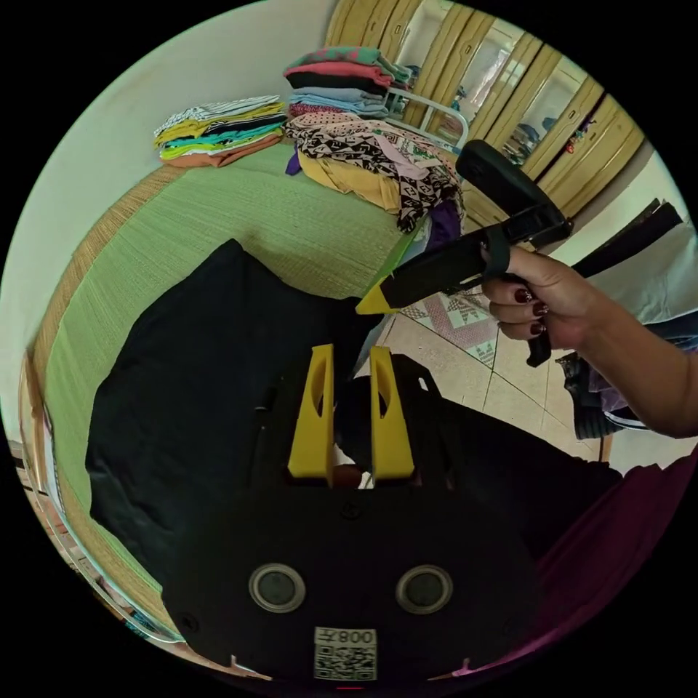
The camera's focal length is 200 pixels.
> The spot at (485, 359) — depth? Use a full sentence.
The distance between the lens and the spot at (485, 359) is 119.5 cm.
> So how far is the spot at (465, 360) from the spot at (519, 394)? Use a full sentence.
Measured point to point, the spot at (465, 360) and the spot at (519, 394) are 57.5 cm apart.
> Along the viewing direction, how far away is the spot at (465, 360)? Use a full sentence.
Seen from the camera, the spot at (465, 360) lies at a depth of 116.6 cm.
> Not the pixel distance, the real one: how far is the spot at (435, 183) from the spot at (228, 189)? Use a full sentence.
Taking depth into account, the spot at (435, 183) and the spot at (228, 189) are 56.8 cm apart.
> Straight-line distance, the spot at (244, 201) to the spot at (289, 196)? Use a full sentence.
Measured in 3D, the distance from the spot at (244, 201) to the spot at (289, 196) is 11.4 cm.
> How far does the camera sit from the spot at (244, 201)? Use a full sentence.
The range from the camera to the spot at (244, 201) is 38.4 cm.
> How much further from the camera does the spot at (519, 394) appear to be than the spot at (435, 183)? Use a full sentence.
Taking the spot at (435, 183) as the reference, the spot at (519, 394) is farther away by 77.2 cm.
